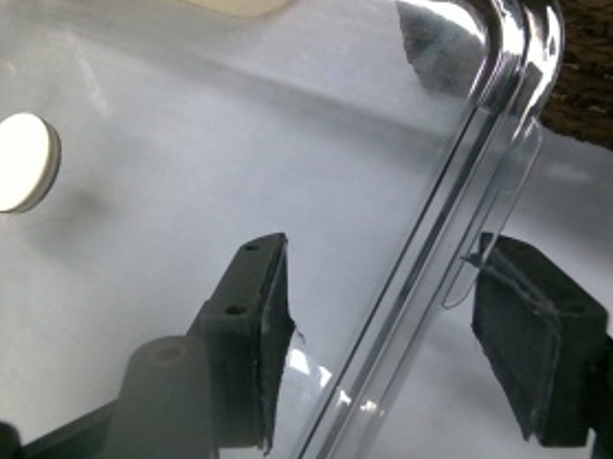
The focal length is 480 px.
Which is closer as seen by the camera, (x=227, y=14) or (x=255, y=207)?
(x=255, y=207)

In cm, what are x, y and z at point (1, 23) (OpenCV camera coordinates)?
(-16.9, -11.5, 27.8)

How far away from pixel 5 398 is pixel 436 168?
0.160m

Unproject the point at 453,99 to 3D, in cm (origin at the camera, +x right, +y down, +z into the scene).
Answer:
(5.2, -4.5, 16.5)

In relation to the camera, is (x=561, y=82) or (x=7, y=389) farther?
(x=7, y=389)

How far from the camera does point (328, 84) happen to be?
0.187 metres

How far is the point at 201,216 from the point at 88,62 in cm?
11.9

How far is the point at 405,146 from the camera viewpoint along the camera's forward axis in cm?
16.3

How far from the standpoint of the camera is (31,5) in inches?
10.92

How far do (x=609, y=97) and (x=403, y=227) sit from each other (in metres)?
0.068

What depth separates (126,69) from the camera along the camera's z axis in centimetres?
22.7

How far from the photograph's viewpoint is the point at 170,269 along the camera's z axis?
16.7 centimetres

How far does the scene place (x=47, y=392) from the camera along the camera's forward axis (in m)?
0.158

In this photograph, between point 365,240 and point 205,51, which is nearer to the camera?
point 365,240

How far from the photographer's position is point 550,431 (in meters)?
0.069

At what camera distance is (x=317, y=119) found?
18.0 cm

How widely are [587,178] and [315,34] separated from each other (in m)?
0.123
